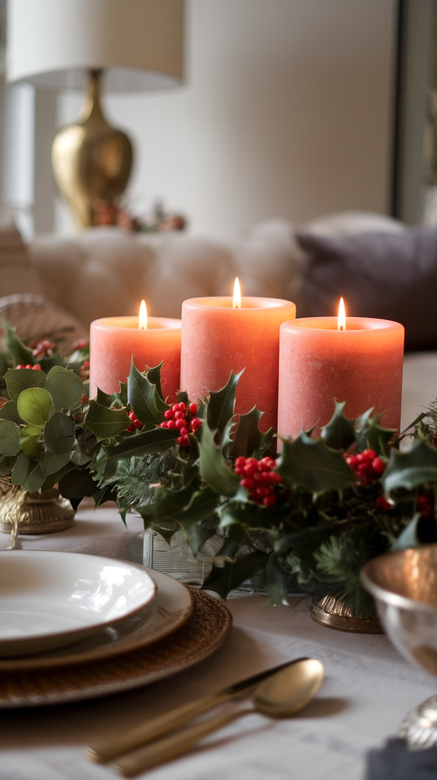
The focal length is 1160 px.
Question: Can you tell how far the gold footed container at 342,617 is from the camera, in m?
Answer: 0.716 m.

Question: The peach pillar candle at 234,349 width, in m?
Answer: 0.089 m.

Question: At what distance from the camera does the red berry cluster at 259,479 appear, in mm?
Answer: 679 mm.

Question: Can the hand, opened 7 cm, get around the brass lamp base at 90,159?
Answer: No.

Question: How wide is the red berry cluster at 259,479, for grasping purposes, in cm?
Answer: 3.3 cm.

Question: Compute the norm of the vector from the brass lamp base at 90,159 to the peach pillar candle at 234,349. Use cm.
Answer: 175.3 cm.

